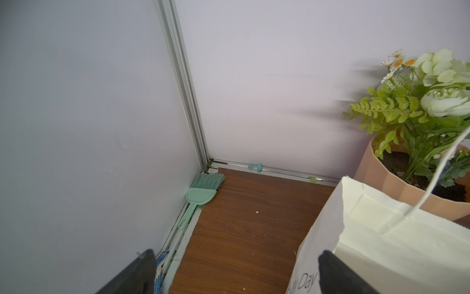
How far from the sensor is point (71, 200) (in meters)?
0.24

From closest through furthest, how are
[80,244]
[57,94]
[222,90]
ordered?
[57,94]
[80,244]
[222,90]

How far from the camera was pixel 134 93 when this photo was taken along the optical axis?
32.0cm

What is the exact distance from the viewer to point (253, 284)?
14.13 inches

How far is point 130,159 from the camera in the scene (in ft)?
1.09

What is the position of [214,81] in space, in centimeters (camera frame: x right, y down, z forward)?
(-5.4, -18.8, 44.9)

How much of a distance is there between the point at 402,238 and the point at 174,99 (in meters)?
0.49

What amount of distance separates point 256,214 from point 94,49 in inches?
18.38

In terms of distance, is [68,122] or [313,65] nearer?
[68,122]

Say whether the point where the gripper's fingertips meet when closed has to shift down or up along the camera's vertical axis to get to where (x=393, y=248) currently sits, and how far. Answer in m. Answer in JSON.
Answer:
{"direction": "down", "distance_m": 0.067}

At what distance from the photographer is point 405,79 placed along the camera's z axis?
0.26 meters

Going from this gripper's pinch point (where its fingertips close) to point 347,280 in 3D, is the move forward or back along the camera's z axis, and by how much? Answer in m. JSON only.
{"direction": "back", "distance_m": 0.026}

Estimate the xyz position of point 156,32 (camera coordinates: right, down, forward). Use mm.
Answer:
(-166, -246, 349)

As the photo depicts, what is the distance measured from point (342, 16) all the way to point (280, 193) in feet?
1.35

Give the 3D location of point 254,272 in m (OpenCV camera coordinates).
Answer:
(0.044, 0.248, 0.374)

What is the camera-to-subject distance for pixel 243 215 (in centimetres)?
47.2

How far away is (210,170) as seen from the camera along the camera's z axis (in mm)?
604

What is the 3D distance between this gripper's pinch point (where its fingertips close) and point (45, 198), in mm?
274

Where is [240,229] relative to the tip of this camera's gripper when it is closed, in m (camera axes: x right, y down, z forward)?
(0.017, 0.136, 0.347)

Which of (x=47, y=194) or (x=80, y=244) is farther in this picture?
(x=80, y=244)

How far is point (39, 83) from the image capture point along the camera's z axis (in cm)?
19.4

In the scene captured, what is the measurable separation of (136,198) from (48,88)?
232mm

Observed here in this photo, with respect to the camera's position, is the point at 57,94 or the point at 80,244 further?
the point at 80,244

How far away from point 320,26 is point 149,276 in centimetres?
42.6

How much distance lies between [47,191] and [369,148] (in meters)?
0.56

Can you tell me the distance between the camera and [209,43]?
1.279 feet

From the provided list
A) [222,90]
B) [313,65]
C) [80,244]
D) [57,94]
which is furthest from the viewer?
[222,90]
